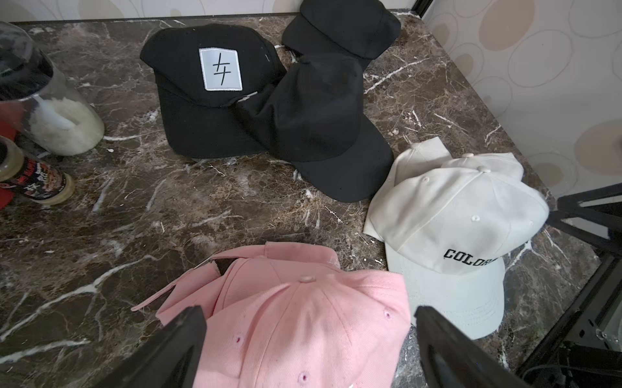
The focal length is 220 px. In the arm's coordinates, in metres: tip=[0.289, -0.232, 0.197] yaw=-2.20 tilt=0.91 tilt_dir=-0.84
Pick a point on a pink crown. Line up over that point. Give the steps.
Pink crown: pixel (302, 339)
Going straight down, the gripper lands at: (282, 307)
Offset right in the image: about 0.012 m
Offset up in the image: about -0.018 m
Image right, in the arm's axes = (cos(yaw), sin(yaw)) = (cos(-2.20), sin(-2.20)) = (-0.589, -0.808)
Image up, in the arm's axes = (-sin(yaw), cos(yaw)) = (0.808, -0.589)
Move = offset right * image right + offset up * image up = 0.012 * (-0.589, -0.808) + (-0.018) * (0.808, -0.589) = (-0.022, 0.001) m
Target = tip + move = (0.289, -0.232) + (-0.022, 0.001) = (0.267, -0.231) m
Distance to move = sqrt((-0.022)^2 + 0.001^2) = 0.022 m
Lined up already (within 0.02 m)? 0.022 >= 0.02, so no
